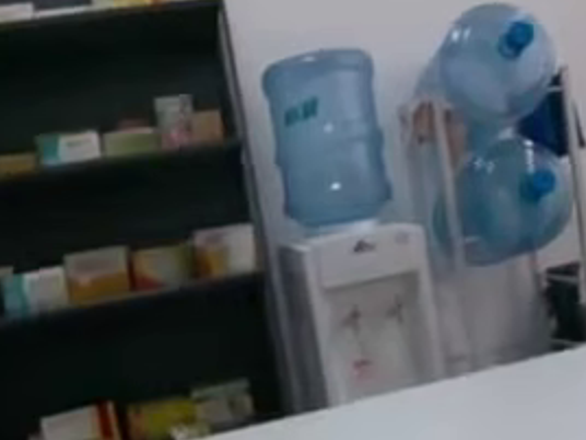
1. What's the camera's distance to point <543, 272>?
2086 millimetres
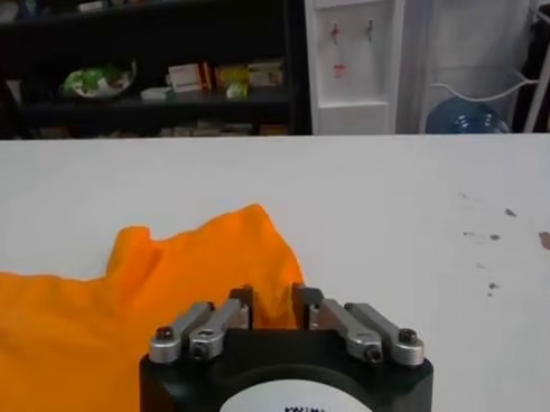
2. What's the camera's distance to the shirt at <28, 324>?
231 millimetres
